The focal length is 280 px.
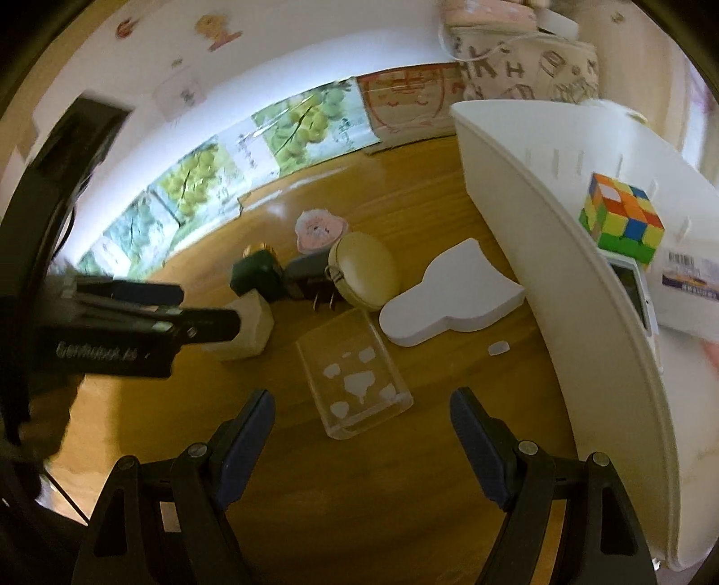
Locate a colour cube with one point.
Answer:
(625, 216)

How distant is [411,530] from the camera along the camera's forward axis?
4.59 inches

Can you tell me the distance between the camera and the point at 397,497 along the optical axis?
0.423 feet

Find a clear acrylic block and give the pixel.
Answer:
(355, 378)

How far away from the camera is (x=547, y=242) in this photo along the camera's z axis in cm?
11.1

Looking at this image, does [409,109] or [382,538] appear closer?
[382,538]

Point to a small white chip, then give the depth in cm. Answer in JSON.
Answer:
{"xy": [498, 348], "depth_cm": 15.7}

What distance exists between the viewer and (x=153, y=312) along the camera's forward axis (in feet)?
0.32

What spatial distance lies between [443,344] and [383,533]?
120 mm

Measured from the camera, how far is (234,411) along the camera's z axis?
183 millimetres

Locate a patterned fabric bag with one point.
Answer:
(530,68)

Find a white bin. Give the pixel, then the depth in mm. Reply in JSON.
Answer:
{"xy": [530, 252], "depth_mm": 137}

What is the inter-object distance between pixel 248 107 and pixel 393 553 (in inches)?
19.49

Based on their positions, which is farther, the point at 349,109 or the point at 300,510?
the point at 349,109

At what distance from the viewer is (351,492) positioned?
0.447 ft

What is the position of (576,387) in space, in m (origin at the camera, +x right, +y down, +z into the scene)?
(0.109, 0.036, 0.108)

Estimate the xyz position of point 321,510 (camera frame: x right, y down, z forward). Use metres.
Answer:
(-0.025, 0.113, 0.134)

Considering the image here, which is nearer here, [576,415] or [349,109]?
[576,415]

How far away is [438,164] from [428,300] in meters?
0.20

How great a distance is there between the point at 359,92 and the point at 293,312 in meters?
0.34

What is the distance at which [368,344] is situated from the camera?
0.18 m

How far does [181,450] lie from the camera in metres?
0.17
